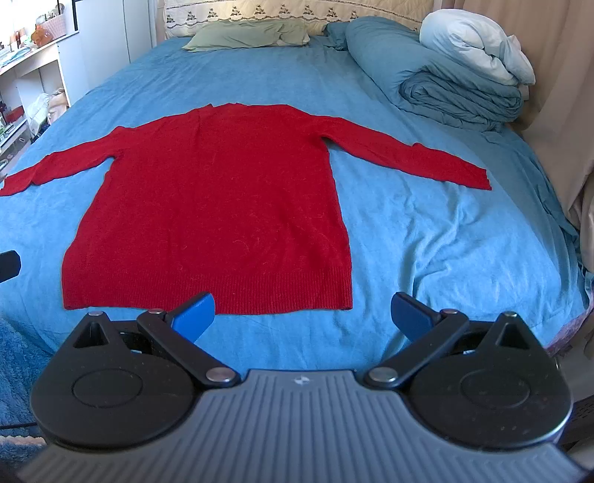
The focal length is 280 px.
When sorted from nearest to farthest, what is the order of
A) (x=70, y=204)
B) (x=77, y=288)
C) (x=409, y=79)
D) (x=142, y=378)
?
1. (x=142, y=378)
2. (x=77, y=288)
3. (x=70, y=204)
4. (x=409, y=79)

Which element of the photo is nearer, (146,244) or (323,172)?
(146,244)

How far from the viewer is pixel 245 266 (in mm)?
272

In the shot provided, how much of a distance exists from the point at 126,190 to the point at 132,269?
0.16 m

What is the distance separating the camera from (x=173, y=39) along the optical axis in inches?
53.82

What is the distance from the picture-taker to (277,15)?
1342mm

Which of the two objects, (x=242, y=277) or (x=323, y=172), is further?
(x=323, y=172)

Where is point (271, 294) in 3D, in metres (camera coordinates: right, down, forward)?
(-0.027, 0.058, 0.253)

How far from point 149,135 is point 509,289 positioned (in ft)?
2.20

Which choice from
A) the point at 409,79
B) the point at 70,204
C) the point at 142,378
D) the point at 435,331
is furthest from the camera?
the point at 409,79

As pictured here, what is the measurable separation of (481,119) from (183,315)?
3.082ft

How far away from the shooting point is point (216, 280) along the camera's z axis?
10.10 inches

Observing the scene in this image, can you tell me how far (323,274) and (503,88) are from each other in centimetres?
81.5

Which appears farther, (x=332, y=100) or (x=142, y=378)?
(x=332, y=100)

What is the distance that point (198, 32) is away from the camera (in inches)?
48.30

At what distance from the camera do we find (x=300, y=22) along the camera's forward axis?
133.3cm

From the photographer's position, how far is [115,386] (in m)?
0.04

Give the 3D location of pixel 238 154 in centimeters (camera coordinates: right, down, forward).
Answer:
(-9.7, -12.3, 41.7)

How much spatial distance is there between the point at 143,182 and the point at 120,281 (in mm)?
179

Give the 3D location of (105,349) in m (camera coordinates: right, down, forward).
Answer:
(-0.054, 0.032, 0.057)

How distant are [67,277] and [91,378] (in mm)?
301

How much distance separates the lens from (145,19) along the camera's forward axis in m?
1.22

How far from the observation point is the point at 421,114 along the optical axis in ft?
2.31
